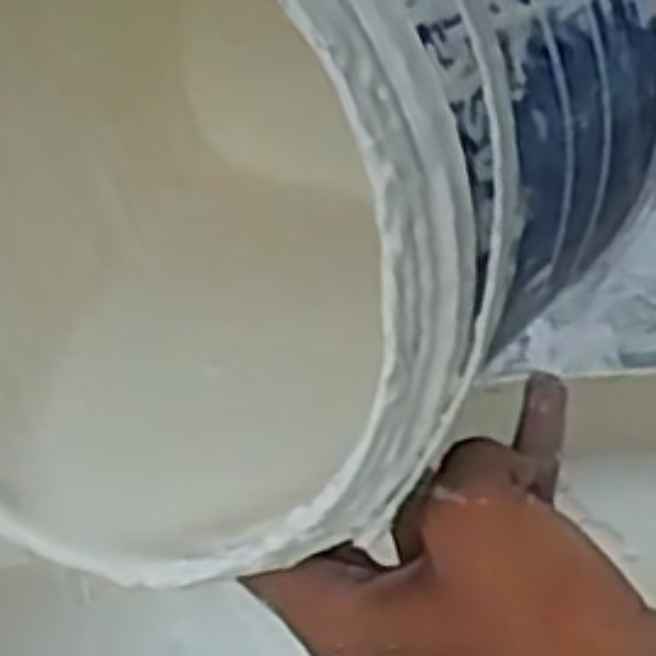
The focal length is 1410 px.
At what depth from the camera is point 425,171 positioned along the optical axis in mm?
284

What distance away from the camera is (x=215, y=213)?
491 mm

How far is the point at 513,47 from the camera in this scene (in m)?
0.339

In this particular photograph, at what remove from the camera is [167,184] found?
0.485 meters

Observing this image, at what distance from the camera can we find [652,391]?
59.9cm

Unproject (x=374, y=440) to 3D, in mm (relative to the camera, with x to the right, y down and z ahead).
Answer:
(10, 24, 304)

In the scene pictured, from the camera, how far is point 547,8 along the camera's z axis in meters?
0.357

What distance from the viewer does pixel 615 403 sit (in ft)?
1.951

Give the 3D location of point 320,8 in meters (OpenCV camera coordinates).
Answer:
(-0.002, -0.060, 0.274)

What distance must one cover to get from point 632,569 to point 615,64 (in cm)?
21.5

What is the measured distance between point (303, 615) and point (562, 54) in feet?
0.512

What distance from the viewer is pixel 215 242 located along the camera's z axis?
484 millimetres

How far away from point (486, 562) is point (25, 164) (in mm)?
199

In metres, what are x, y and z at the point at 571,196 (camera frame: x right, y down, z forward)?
(0.063, -0.034, 0.370)

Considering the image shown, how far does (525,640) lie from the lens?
0.317 meters
